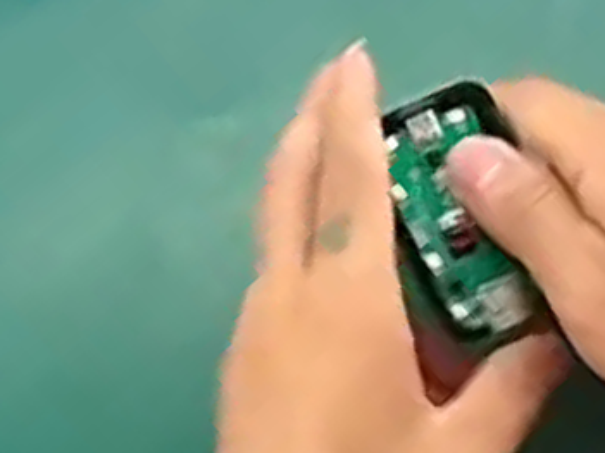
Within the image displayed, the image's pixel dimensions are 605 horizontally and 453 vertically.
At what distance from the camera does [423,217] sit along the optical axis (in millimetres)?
353

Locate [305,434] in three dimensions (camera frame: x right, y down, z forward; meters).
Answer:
(0.001, 0.050, 0.299)

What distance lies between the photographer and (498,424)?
32.1cm

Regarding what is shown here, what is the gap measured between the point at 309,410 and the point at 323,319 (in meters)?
0.02

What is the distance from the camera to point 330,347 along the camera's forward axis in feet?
1.00

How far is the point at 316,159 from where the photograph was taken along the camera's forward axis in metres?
0.34

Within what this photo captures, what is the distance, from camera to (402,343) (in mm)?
314

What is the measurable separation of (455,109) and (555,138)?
0.104ft

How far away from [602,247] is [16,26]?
30.9 cm

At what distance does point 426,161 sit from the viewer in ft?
1.17

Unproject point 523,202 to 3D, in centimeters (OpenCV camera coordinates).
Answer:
(6.0, -0.7, 33.6)

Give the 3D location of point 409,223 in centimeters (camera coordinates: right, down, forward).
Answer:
(3.0, -0.1, 35.3)

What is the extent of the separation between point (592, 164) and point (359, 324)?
8.0 cm

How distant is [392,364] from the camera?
309mm

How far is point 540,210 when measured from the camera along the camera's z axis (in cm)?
33.3

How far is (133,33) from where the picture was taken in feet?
1.78
